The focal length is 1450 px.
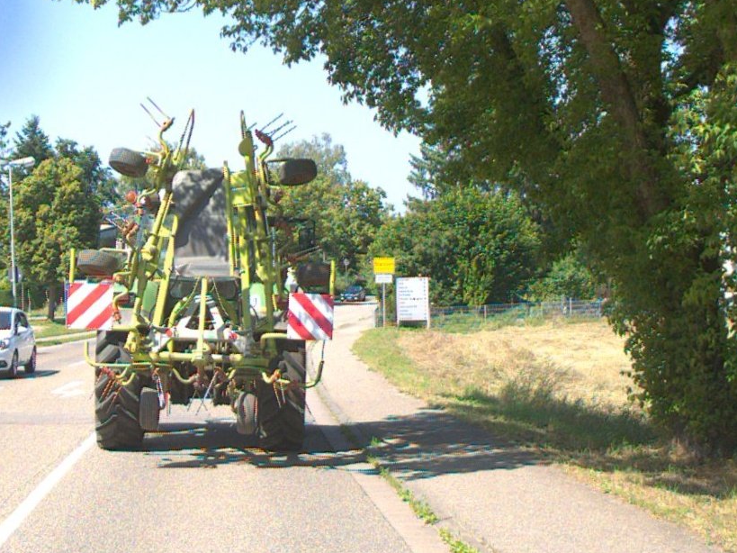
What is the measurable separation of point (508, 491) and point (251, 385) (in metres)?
3.22

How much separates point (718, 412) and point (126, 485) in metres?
6.26

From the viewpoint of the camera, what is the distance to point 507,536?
974 centimetres

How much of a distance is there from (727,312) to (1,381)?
738 inches

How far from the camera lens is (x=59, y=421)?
19377 mm

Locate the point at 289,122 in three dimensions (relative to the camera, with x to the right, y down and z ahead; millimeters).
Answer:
(-755, -1406, 13900)

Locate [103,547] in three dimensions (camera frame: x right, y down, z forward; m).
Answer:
(-1.73, 1.69, 9.37)

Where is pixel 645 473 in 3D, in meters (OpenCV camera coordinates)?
(2.53, 1.72, 13.62)

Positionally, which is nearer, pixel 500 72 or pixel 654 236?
pixel 654 236

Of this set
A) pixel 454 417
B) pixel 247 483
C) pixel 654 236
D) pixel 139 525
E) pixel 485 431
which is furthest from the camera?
pixel 454 417

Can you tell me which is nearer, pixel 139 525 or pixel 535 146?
pixel 139 525

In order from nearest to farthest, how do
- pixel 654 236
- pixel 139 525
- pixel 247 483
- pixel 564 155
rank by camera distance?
pixel 139 525 → pixel 247 483 → pixel 654 236 → pixel 564 155

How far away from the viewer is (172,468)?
13917 mm

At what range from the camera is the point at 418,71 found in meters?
18.3

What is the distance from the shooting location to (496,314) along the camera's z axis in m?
70.5

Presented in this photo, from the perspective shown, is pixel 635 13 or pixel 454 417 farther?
pixel 454 417

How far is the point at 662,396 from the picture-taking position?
15.9 m

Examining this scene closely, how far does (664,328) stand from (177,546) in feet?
24.7

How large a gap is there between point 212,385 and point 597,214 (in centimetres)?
494

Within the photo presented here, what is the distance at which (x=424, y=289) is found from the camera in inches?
2526

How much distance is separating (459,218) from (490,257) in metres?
2.31

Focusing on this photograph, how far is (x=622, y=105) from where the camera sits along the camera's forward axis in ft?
48.0

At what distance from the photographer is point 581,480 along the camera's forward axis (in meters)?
12.5
